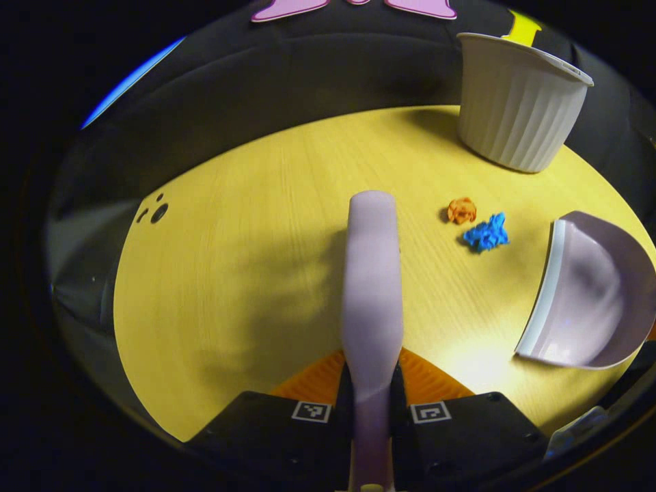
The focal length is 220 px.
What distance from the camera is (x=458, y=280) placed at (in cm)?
17.1

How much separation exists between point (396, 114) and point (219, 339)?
51.3 centimetres

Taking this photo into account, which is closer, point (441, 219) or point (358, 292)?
point (358, 292)

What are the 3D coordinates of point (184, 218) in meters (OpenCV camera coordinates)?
(-0.247, -0.053, 0.310)

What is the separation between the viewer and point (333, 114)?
0.36 metres

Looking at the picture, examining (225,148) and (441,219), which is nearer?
(441,219)

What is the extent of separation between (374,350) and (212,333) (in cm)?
18.2

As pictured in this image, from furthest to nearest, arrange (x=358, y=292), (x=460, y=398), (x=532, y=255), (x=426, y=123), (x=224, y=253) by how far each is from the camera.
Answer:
(x=426, y=123) → (x=224, y=253) → (x=532, y=255) → (x=358, y=292) → (x=460, y=398)

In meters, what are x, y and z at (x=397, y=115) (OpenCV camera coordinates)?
(0.125, -0.303, 0.355)

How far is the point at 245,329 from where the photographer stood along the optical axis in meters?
0.19

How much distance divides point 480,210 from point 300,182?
0.759ft

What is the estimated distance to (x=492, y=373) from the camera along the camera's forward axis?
11.7cm

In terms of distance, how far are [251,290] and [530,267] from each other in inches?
11.65

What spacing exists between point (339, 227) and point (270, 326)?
0.13 m

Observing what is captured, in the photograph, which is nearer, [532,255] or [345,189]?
[532,255]

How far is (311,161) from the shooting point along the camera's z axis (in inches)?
12.06

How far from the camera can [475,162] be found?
247 millimetres

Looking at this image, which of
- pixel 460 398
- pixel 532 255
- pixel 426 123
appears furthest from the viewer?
pixel 426 123

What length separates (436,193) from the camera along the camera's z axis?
0.750 ft

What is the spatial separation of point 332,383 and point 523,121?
360 millimetres

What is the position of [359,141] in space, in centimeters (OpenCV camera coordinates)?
(4.3, -19.5, 31.7)

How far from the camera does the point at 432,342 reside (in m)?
0.15

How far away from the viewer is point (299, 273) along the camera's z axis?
0.689ft
